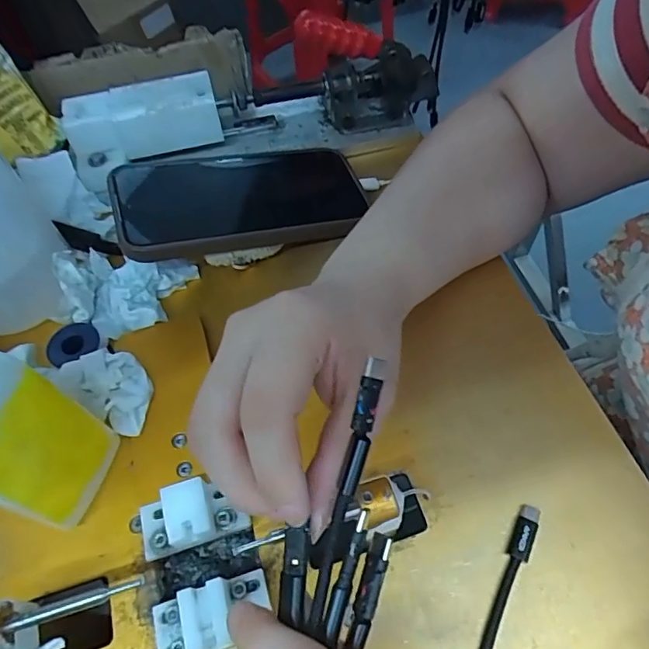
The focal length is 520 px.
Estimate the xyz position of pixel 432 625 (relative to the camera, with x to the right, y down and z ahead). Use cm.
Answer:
(4.9, 13.5, 23.5)

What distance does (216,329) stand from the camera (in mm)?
328

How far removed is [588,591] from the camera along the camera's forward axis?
0.784 feet

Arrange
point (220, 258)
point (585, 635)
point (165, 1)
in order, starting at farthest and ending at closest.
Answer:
point (165, 1)
point (220, 258)
point (585, 635)

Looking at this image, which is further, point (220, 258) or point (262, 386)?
point (220, 258)

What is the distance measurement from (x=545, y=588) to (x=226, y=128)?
14.04 inches

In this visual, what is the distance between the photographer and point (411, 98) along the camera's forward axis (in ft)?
1.33

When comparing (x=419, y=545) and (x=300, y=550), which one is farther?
(x=419, y=545)

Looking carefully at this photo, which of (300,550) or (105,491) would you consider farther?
(105,491)

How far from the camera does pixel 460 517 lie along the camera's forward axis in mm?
259

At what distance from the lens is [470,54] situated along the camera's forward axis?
1.44 meters

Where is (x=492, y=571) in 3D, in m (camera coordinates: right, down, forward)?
(0.079, 0.116, 0.245)

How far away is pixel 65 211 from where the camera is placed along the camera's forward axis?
0.36 meters

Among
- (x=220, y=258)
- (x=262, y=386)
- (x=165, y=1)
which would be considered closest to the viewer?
(x=262, y=386)

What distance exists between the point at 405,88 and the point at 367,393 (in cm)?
31.4

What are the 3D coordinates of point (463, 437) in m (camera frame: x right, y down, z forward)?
(0.075, 0.061, 0.280)

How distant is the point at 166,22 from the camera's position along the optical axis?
4.271 ft

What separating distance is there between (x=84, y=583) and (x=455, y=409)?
0.21 m

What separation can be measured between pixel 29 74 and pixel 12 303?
0.660ft

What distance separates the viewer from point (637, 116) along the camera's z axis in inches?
9.87

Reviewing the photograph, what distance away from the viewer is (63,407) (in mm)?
233

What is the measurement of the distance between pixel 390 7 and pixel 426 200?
506 mm

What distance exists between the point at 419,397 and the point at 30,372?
0.19 m
